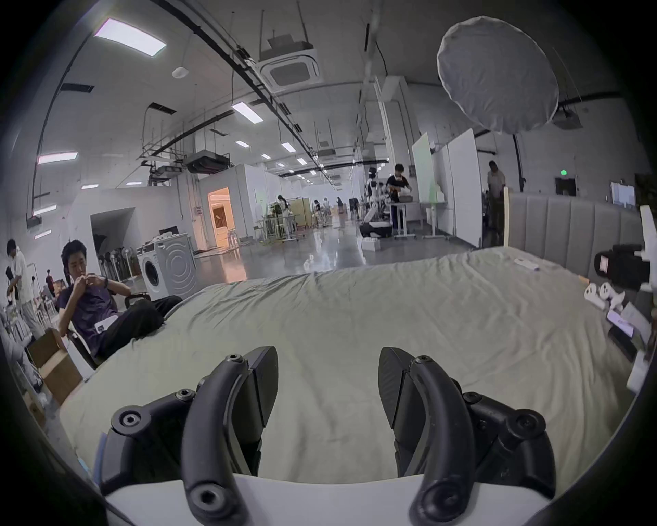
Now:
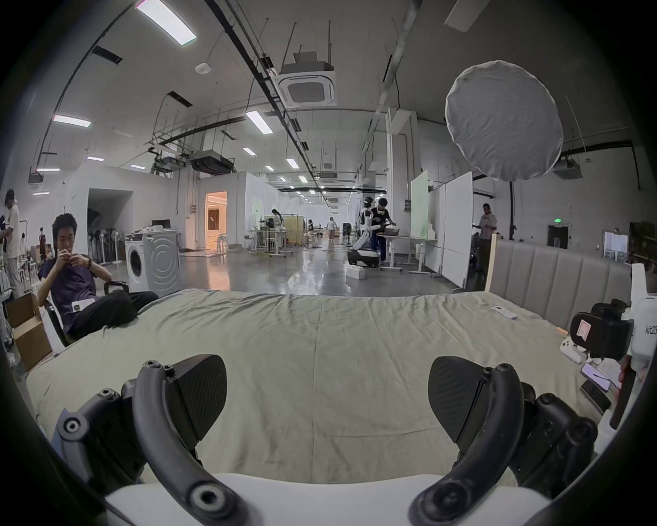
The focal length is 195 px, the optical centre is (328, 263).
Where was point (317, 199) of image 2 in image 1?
[318, 178]
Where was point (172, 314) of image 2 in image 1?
[200, 312]
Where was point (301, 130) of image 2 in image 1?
[291, 113]
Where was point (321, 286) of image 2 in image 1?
[336, 263]
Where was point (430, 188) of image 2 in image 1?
[432, 150]
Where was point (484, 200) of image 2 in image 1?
[488, 157]
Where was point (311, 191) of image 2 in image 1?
[312, 172]
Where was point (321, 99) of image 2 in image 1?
[306, 78]
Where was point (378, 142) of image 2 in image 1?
[371, 112]
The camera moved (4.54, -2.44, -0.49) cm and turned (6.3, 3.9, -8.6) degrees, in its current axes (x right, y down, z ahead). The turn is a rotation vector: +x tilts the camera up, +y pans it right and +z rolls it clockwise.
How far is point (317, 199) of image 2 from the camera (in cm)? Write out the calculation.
In image 1: (318, 178)
Lens distortion: small
Corrected for the turn = (318, 178) rotated by (-6.3, -3.9, 8.6) degrees = (316, 201)
Shift in y = 201 - 199 = 2 px, too small to triangulate
Estimated depth ≈ 751.6 cm
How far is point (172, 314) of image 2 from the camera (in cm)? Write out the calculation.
In image 1: (200, 312)
Lens distortion: too large to triangulate
Estimated depth ≈ 65.5 cm
